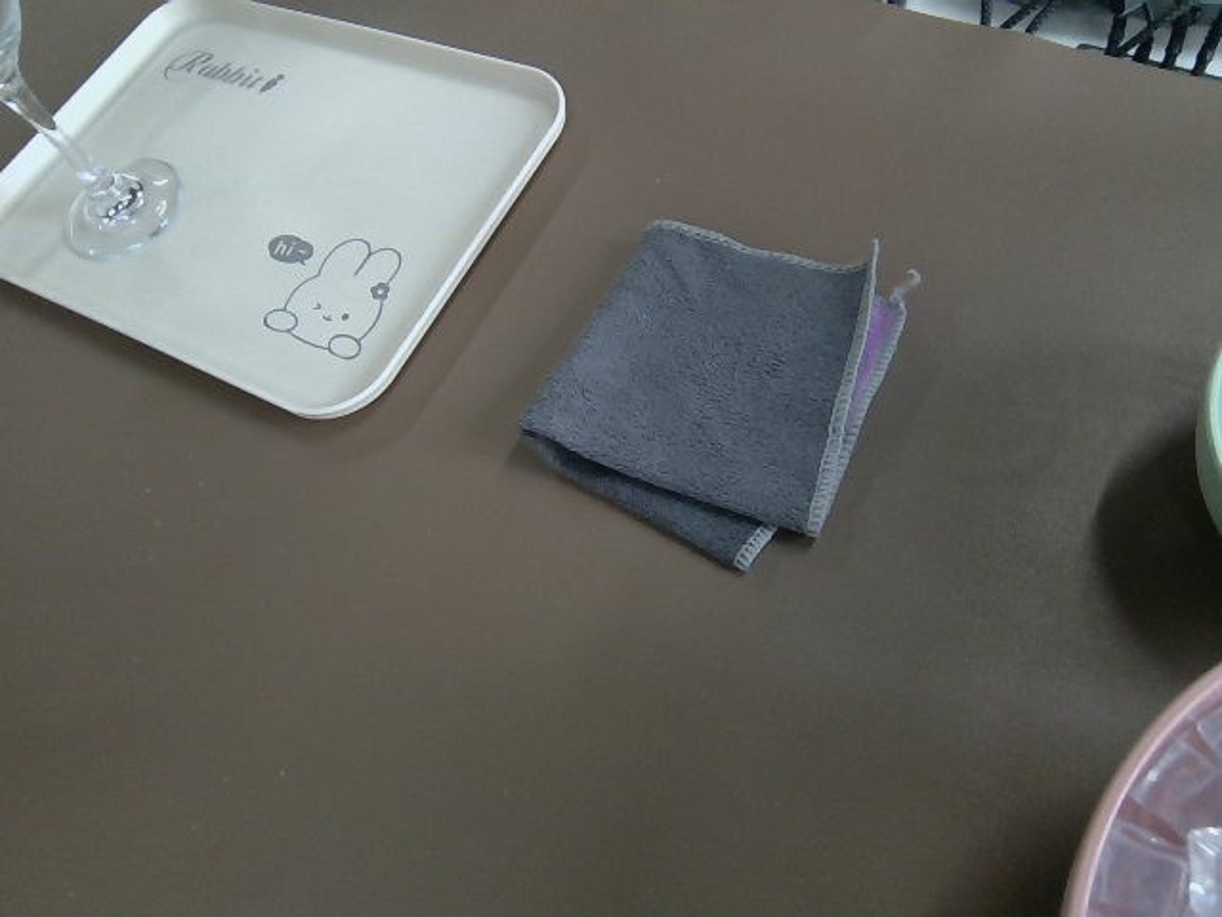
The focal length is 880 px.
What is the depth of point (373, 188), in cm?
46.1
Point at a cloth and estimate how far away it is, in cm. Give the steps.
Position in the image: (716, 383)
Endpoints: (605, 296), (858, 434)
Apparent size = sqrt((858 - 605)**2 + (434 - 296)**2) = 288 px
True size ~ 12.3 cm
Depth = focal length * true size / apparent size = 880 * 12.3 / 288 = 37.6 cm
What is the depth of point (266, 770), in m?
0.335
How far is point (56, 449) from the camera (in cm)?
42.5
